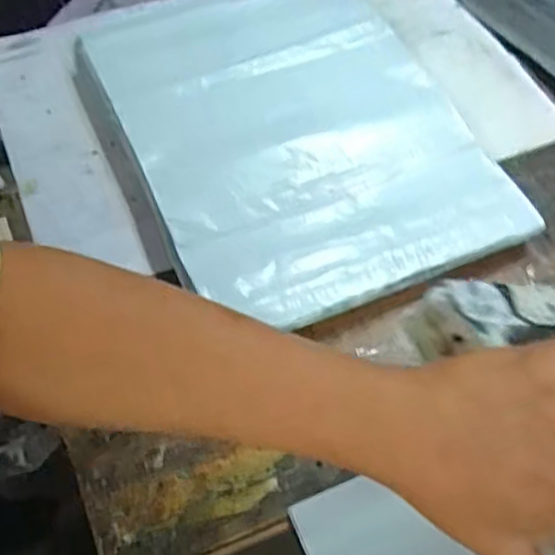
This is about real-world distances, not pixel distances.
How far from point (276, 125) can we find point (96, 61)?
0.240m

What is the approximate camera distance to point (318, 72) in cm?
90.7

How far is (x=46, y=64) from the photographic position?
37.63 inches

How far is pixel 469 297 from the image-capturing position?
1.240 feet

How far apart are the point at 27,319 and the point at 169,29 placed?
725mm

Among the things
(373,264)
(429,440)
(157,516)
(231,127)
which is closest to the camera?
(429,440)

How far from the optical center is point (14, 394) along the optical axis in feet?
1.070

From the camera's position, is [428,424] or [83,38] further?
[83,38]

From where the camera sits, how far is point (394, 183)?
830mm

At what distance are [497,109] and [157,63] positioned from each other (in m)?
0.466

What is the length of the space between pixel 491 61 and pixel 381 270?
438 millimetres

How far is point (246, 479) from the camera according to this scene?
65.6 centimetres

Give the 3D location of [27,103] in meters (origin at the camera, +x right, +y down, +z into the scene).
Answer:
(-0.341, -0.238, 0.932)

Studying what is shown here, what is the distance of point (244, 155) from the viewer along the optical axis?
0.849 meters

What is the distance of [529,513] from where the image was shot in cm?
29.2

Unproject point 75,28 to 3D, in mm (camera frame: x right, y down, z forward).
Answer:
(-287, -353, 973)

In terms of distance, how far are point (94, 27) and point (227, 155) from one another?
0.295 m

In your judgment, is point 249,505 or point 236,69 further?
point 236,69

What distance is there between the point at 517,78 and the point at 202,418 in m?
0.825

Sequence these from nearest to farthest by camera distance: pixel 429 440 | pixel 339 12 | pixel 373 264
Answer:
pixel 429 440 < pixel 373 264 < pixel 339 12

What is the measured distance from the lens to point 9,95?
3.009 ft

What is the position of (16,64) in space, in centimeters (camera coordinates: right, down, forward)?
(-37.0, -30.2, 97.1)

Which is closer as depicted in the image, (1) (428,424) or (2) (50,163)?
(1) (428,424)
